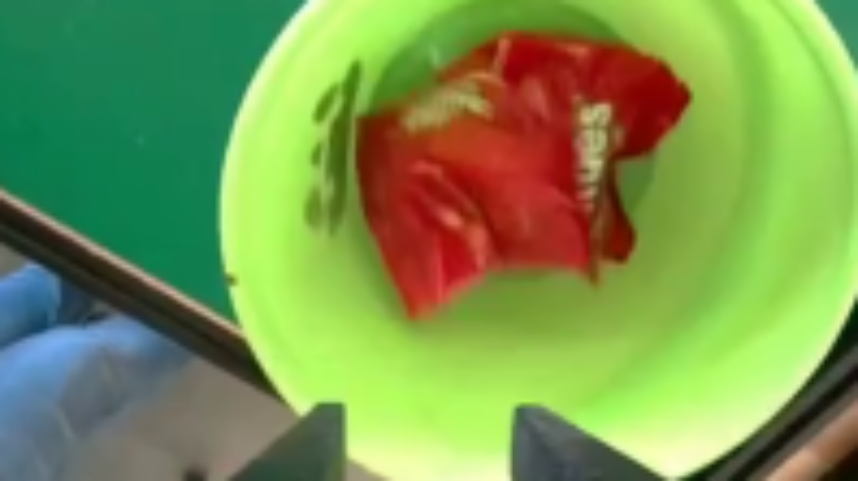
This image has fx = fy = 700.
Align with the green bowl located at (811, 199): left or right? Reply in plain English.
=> With the gripper as reference, the green bowl located at (811, 199) sits to the right.
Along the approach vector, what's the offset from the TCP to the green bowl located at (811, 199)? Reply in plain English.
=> Along the tool axis, the green bowl located at (811, 199) sits beyond the tool tip by 0.064 metres.
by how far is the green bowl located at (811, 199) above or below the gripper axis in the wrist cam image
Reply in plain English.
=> According to the wrist camera, the green bowl located at (811, 199) sits relative to the claw's center line at 0.026 metres up.
